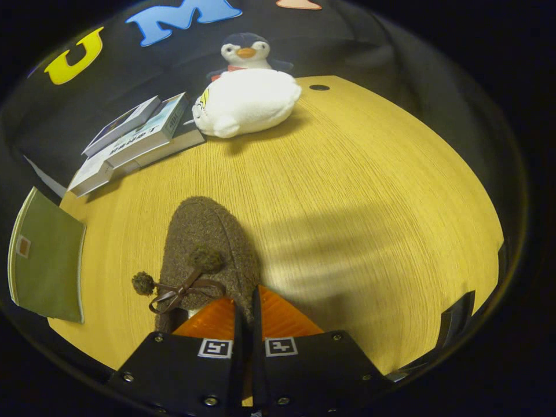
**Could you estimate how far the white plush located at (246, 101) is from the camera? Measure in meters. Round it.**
About 0.24 m.

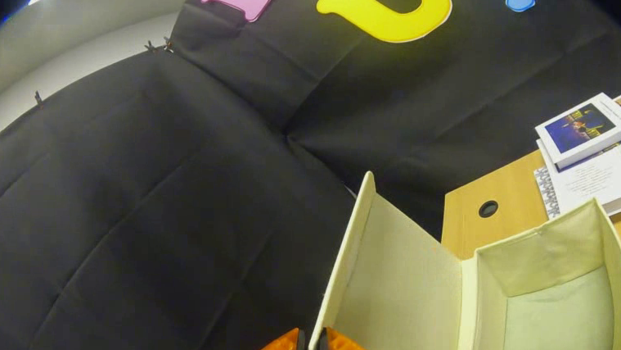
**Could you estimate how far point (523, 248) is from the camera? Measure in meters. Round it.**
About 0.26 m.

